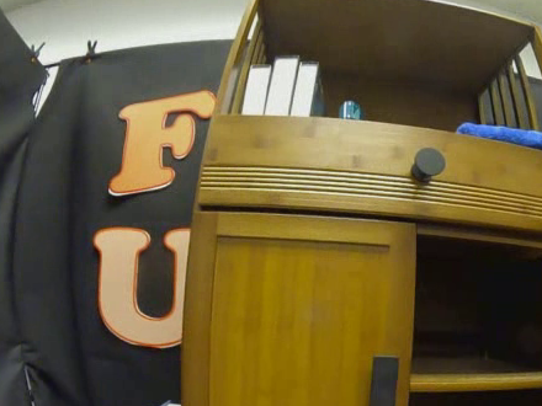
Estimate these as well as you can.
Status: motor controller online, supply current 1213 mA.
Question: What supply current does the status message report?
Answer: 1213 mA.

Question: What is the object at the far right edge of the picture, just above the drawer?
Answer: It is a blue item that appears to be a folded cloth or towel.

Question: Can you tell me which is farther away, the blue cloth at pixel (510, 135) or pixel (495, 236)?
Answer: The blue cloth at pixel (510, 135).

Question: Camera-wise, the wooden shoe cabinet at pixel (400, 174) or pixel (102, 350), which is closer?
Answer: The wooden shoe cabinet at pixel (400, 174).

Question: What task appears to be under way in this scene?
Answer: Unclear; possibly opening the drawer or cabinet.

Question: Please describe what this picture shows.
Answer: The picture shows a wooden piece of furniture with shelves, a drawer and a door, standing before a black curtain that bears large orange letters.

